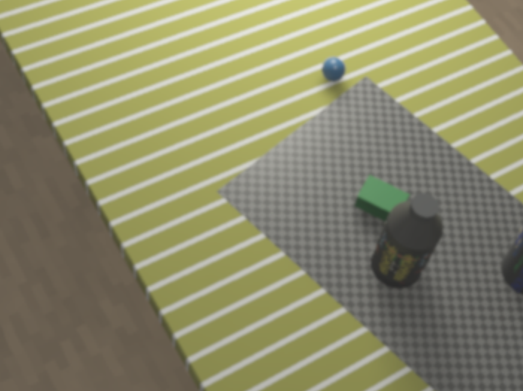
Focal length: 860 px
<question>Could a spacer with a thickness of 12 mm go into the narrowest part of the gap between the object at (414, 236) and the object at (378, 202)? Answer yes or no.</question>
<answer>yes</answer>
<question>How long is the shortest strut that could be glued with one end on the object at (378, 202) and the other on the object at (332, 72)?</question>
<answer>160 mm</answer>
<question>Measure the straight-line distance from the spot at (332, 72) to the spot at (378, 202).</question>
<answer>205 mm</answer>
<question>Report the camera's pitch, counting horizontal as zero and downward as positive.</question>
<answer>58 deg</answer>
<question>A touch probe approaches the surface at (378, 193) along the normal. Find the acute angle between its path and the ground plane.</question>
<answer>90 deg</answer>
